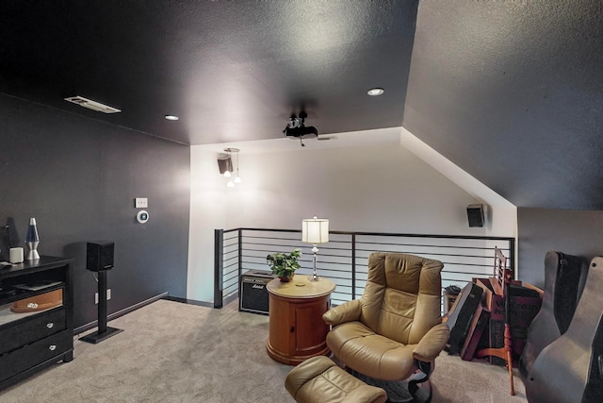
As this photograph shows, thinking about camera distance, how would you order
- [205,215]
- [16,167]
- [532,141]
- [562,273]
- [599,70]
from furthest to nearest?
[205,215]
[16,167]
[562,273]
[532,141]
[599,70]

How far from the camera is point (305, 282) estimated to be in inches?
118

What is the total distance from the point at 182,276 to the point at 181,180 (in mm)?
1549

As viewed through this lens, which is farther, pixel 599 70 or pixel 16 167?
pixel 16 167

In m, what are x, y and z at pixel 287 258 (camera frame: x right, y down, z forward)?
(-0.15, 0.62, 3.10)

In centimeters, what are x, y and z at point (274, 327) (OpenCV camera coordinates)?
(-26, 121, 274)

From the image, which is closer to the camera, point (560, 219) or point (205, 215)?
point (560, 219)

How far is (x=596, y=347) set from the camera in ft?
4.56

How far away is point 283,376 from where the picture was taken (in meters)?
2.44

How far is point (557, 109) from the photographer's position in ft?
3.74

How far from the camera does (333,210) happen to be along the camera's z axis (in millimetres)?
5273

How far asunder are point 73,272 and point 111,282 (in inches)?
34.7

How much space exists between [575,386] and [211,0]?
102 inches

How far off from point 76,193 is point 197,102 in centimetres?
183

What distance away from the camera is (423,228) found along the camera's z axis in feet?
15.6

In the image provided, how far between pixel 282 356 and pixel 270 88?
2354mm

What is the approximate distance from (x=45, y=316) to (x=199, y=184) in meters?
2.86

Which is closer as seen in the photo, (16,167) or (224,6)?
(224,6)

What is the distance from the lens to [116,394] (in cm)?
220

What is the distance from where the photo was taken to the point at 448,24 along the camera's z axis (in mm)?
1173

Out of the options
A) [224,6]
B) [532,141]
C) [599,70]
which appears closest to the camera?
[599,70]

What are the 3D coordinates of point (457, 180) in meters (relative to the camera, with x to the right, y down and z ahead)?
(2.35, -0.31, 4.28)

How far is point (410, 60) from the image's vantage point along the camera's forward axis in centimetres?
176
